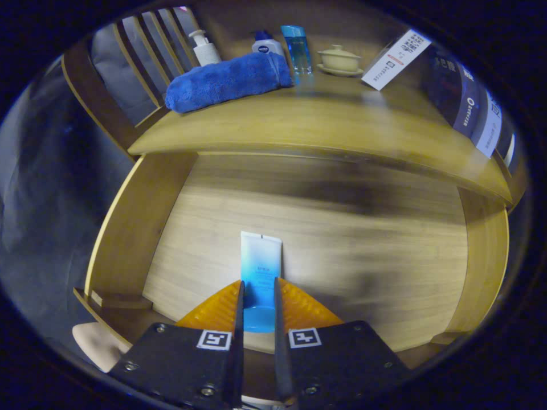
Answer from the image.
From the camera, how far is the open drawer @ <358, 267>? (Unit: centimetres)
20.0 centimetres
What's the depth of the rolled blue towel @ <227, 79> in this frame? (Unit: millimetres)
172 millimetres
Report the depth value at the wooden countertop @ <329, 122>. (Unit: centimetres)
15.1 centimetres
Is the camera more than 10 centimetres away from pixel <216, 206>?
yep
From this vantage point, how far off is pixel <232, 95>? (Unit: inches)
7.7 inches
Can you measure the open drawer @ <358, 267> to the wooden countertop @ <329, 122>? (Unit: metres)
0.188 metres
